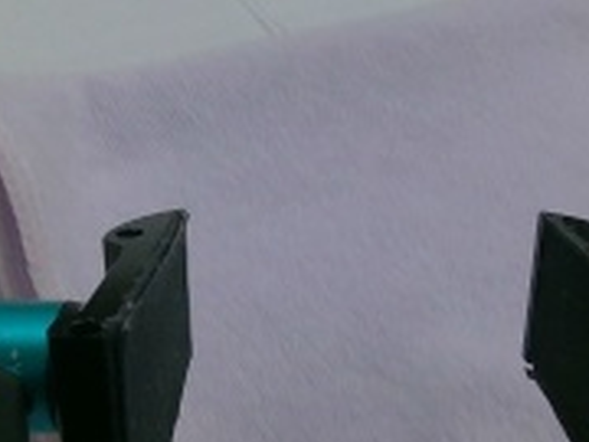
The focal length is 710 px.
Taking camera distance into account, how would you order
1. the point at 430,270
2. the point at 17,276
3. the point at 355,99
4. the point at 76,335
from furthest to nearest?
the point at 355,99, the point at 430,270, the point at 17,276, the point at 76,335

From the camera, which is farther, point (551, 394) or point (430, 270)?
point (430, 270)

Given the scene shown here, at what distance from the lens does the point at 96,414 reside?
2.79 inches

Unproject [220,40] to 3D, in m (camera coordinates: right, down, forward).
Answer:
(-0.024, -0.058, 0.231)

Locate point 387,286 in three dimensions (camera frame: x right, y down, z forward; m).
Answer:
(0.024, 0.017, 0.183)

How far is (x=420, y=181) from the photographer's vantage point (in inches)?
8.34

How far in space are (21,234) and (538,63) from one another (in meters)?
0.21

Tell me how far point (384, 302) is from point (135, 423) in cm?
11.2

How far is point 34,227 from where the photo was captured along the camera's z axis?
0.13 metres

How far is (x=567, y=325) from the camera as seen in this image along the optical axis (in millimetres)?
94

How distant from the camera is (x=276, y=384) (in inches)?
6.18

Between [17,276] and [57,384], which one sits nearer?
[57,384]

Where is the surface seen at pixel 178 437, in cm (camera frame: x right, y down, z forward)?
(-2.2, 4.1, 13.4)

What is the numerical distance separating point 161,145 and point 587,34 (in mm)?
195

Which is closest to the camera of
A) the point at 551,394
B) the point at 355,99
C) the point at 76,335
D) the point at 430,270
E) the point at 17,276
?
the point at 76,335

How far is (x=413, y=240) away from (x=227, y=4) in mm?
110

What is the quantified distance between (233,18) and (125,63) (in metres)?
0.05

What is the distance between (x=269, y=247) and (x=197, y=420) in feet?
0.18

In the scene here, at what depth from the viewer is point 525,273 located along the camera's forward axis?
0.20 metres

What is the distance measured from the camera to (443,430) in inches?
6.32

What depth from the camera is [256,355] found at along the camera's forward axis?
0.16 meters

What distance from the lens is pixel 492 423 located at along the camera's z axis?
0.539ft

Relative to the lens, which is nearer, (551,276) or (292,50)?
(551,276)
